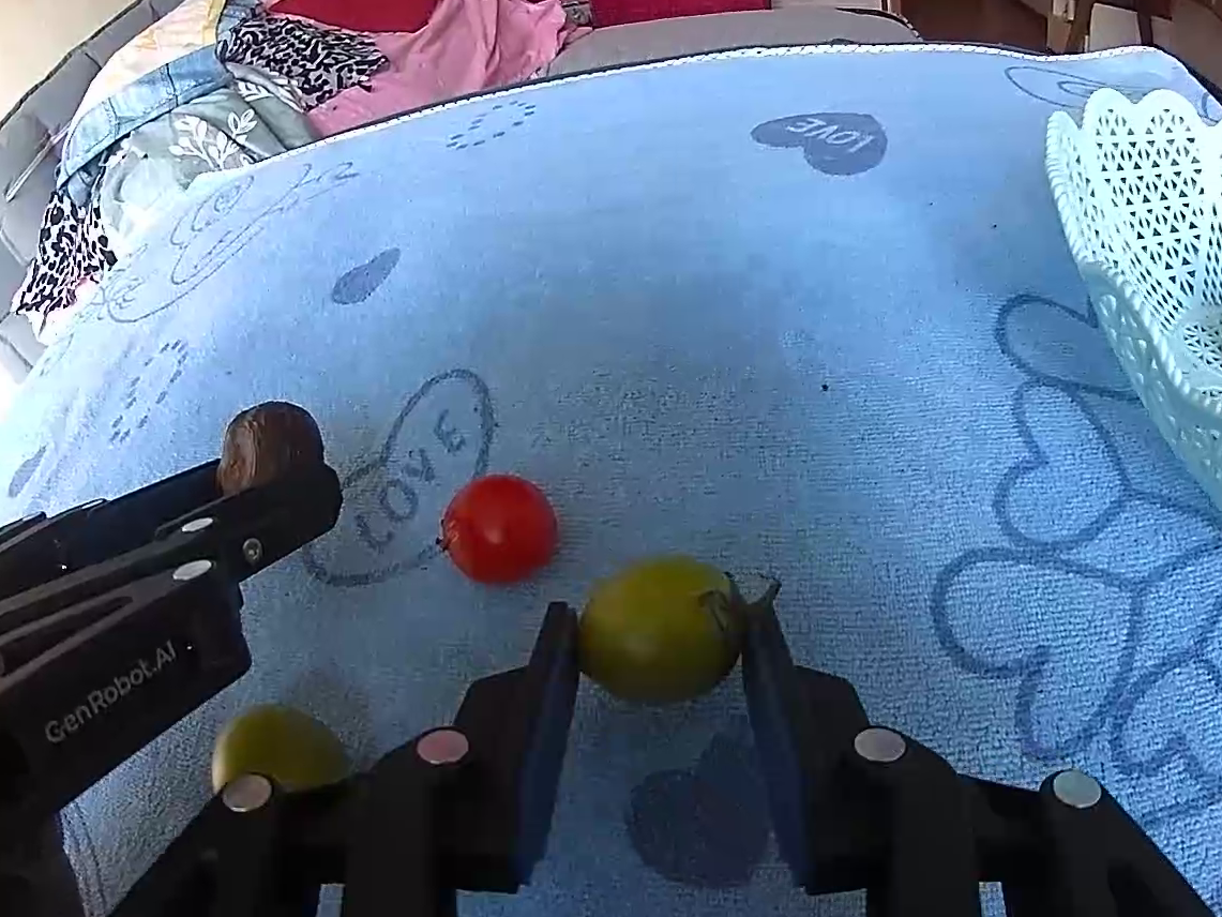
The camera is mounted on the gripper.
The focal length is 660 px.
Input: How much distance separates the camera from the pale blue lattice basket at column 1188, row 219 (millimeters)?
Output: 166 millimeters
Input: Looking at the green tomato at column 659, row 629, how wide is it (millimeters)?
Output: 28 millimeters
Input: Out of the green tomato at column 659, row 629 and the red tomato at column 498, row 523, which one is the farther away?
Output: the red tomato
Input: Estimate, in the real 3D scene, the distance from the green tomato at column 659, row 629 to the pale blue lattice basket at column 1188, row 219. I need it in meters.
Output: 0.229 meters
